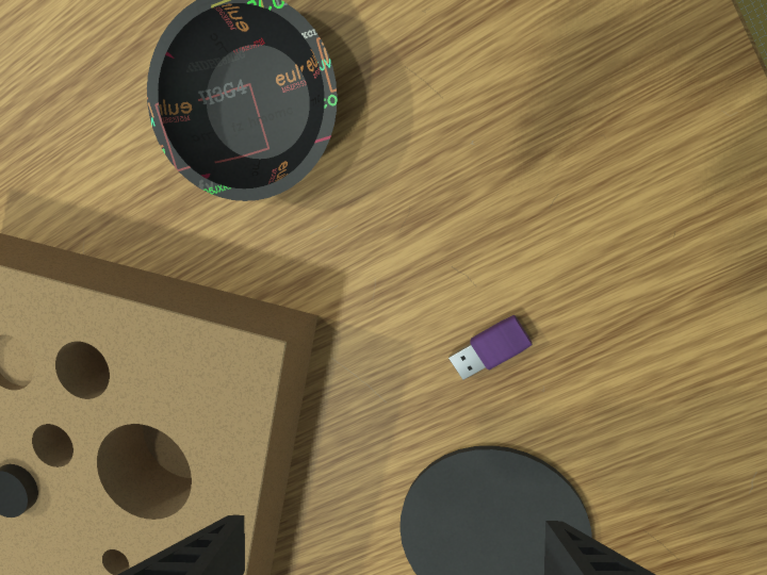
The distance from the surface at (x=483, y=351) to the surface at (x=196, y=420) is 12.5 cm.
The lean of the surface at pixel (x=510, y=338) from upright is 89°.
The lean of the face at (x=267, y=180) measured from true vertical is 27°.
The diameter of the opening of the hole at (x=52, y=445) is 2.1 cm.
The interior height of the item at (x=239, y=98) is 1.8 cm.
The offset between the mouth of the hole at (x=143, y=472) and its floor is 3.6 cm.
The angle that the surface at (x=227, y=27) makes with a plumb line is 37°.
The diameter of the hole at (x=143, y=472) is 4.6 cm.
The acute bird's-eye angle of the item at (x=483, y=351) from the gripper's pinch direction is 34°.
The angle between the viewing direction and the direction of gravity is 17°.
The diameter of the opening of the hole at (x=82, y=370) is 2.6 cm.
